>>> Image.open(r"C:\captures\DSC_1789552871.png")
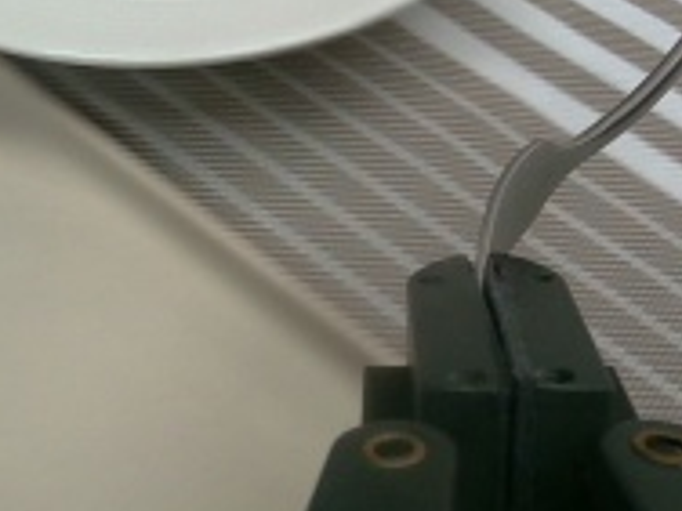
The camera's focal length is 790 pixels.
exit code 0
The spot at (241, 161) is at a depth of 0.209 metres.
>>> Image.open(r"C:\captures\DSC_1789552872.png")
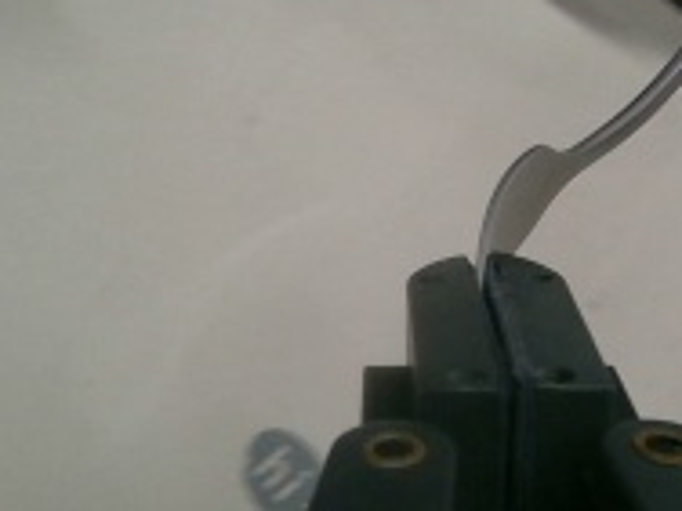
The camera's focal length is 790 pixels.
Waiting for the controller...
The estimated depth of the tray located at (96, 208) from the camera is 0.249 metres.
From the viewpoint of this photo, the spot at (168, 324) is 0.224 metres away.
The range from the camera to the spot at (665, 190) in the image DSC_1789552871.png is 0.206 metres.
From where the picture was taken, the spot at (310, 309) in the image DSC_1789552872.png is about 0.220 metres away.
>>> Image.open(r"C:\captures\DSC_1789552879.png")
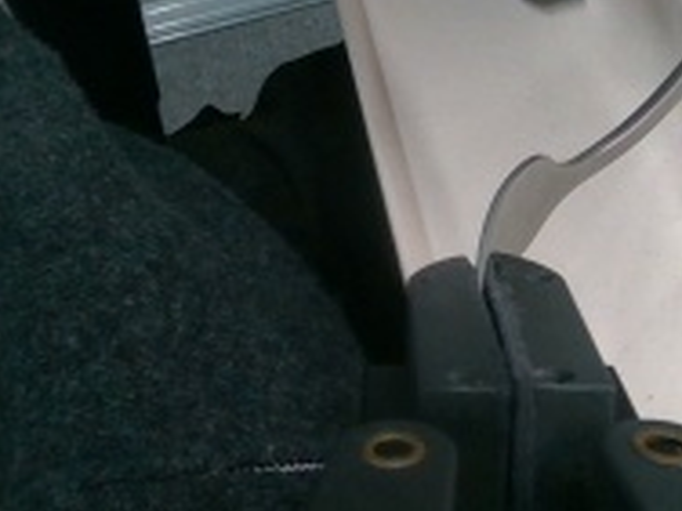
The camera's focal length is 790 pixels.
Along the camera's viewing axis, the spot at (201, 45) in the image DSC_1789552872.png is 0.282 metres out.
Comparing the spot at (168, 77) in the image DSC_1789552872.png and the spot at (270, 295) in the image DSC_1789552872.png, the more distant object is the spot at (168, 77) in the image DSC_1789552872.png.
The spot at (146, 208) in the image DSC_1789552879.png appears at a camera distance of 0.244 metres.
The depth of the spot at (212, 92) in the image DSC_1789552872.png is 0.270 metres.
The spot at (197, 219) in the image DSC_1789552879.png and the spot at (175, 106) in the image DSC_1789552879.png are 1.058 metres apart.
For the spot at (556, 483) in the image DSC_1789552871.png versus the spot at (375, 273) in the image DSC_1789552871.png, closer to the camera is the spot at (556, 483) in the image DSC_1789552871.png.
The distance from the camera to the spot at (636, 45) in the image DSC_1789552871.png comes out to 0.230 metres.
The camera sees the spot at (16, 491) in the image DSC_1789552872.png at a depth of 0.203 metres.
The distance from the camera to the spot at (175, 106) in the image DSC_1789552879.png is 1.283 metres.
